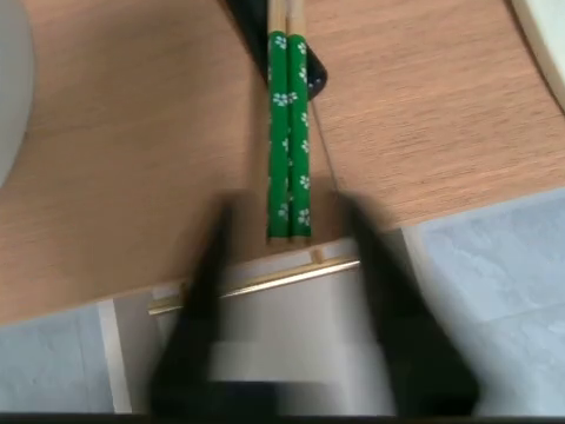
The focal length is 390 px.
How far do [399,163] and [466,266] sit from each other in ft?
2.712

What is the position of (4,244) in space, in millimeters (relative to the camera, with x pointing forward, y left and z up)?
(157, 118, -14)

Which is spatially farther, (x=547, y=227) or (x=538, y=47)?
(x=547, y=227)

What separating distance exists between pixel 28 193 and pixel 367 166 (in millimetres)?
146

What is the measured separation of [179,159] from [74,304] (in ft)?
0.244

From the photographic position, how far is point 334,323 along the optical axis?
0.537 meters

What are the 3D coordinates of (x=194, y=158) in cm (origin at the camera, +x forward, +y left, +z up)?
(16.6, 3.8, 2.3)

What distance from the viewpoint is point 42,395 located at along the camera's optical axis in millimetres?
859

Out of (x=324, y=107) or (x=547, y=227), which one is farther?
(x=547, y=227)

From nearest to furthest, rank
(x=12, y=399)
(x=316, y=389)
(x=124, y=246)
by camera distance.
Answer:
(x=124, y=246)
(x=316, y=389)
(x=12, y=399)

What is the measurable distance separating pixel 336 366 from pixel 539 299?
1.998 ft

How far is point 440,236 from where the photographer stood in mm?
897

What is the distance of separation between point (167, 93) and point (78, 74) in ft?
0.143

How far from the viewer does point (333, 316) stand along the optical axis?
1.767 feet

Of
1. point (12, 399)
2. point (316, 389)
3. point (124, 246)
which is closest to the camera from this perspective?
point (124, 246)

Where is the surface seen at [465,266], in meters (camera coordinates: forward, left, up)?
(0.890, -0.411, -0.124)

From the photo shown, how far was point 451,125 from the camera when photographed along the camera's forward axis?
0.165 meters

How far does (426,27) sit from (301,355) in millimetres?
454

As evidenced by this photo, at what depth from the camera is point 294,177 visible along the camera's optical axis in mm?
136

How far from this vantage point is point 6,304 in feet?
0.504

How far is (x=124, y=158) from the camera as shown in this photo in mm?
166

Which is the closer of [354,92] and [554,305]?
[354,92]

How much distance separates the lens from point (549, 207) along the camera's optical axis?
0.904 meters
